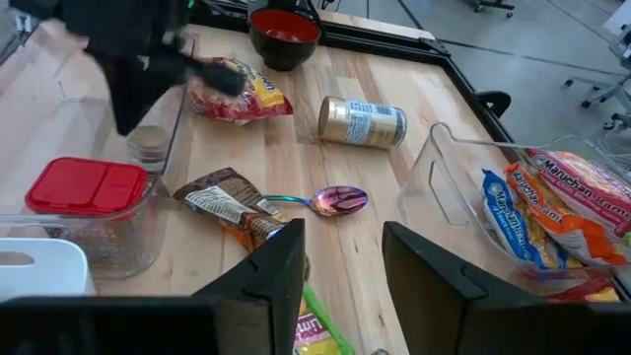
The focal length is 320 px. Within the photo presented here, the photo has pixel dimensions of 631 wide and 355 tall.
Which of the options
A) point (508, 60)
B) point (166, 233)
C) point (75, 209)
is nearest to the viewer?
point (75, 209)

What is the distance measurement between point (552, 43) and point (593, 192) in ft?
15.840

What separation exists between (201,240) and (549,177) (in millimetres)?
373

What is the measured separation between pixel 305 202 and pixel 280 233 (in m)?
0.272

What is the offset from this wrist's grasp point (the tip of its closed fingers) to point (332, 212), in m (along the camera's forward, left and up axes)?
(0.245, -0.009, -0.018)

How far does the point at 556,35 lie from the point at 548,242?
17.036 ft

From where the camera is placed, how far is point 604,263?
31.7cm

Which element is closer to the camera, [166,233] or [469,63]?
[166,233]

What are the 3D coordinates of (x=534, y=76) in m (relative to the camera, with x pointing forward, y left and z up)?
(3.148, -2.177, 1.017)

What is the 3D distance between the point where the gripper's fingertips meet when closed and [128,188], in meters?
0.188

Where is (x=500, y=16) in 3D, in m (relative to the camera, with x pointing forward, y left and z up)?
(4.249, -2.477, 2.178)

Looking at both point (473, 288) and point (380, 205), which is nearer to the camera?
point (473, 288)

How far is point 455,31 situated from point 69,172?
13.095 feet

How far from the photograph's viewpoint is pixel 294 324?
3.39 inches

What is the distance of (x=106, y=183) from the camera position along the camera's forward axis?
22.7 centimetres

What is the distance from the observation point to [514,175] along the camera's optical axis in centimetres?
39.0

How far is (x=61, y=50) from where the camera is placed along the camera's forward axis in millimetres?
434

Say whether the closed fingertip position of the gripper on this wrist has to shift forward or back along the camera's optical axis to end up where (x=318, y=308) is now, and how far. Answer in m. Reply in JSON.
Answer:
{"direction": "forward", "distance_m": 0.158}

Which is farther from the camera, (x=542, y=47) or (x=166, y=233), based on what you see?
(x=542, y=47)

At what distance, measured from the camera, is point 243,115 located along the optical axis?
1.310 feet

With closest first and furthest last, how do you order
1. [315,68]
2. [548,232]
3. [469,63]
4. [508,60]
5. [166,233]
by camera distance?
[166,233], [548,232], [315,68], [469,63], [508,60]

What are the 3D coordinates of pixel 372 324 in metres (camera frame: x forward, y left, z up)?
(0.295, -0.052, -0.135)

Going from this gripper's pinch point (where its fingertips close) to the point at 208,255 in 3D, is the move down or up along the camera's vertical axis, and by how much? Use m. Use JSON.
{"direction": "down", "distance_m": 0.053}

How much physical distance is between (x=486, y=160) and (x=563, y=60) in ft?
13.958

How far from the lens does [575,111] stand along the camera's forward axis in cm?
283.9

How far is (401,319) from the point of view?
0.287 ft

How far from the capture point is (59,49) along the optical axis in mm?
434
